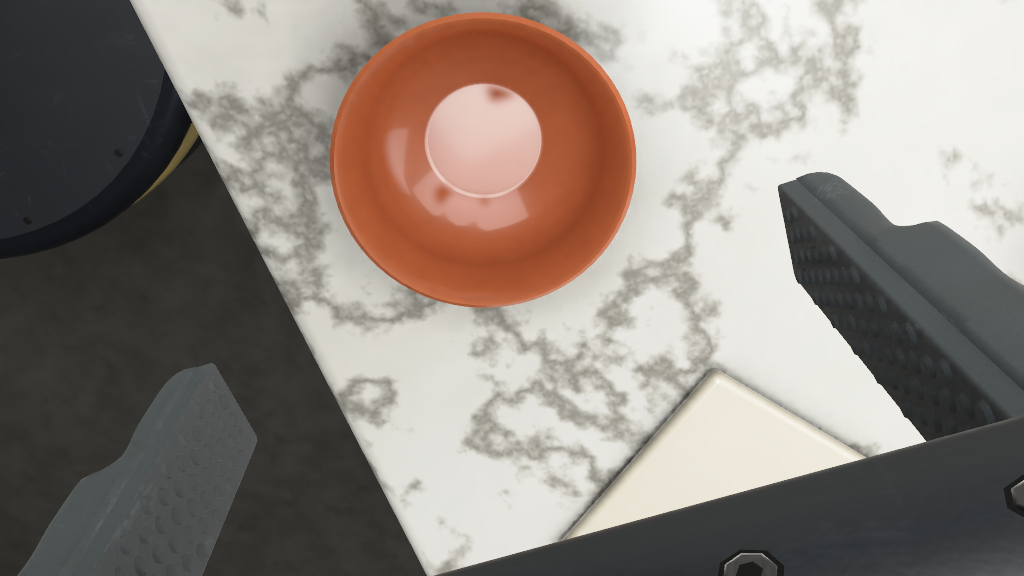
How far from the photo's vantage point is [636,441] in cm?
35.4

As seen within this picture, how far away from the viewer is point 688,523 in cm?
6.5

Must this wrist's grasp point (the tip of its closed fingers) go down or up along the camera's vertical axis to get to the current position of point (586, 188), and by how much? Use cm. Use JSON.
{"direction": "up", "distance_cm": 4.1}

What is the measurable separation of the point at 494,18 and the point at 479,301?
9.2cm

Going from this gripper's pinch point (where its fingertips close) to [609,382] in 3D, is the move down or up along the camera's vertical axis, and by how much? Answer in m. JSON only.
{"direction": "down", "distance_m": 0.034}

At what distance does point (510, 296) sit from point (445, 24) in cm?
9.1

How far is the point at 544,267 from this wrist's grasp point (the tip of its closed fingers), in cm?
12.5

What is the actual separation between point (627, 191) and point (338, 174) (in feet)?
0.299

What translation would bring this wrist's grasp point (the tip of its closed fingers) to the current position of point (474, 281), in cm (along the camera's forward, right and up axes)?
(12.5, -1.1, 0.8)

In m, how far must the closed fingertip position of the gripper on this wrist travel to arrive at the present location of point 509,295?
0.119

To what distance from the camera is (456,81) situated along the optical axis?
275 mm

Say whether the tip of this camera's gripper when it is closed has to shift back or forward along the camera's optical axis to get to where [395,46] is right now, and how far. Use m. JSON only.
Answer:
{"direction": "forward", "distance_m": 0.080}

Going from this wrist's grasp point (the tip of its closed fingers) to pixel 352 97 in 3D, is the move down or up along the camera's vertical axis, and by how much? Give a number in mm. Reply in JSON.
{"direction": "up", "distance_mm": 63}

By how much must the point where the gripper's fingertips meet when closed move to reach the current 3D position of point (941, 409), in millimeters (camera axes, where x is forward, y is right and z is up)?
(-57, 55, -9)

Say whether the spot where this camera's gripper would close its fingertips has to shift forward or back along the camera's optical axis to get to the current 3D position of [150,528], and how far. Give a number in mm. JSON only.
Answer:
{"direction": "back", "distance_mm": 33}

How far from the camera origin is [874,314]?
4.44 inches

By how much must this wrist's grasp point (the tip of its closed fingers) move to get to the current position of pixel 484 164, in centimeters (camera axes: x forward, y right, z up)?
(13.3, -0.8, 5.0)

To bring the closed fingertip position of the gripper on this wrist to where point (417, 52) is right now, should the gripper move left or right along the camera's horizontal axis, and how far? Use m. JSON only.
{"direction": "left", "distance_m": 0.028}

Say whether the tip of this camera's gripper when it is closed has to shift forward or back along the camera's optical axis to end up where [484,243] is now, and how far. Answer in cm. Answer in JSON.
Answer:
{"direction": "forward", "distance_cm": 13.8}

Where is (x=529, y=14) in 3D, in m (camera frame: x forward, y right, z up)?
(0.274, 0.006, 0.093)
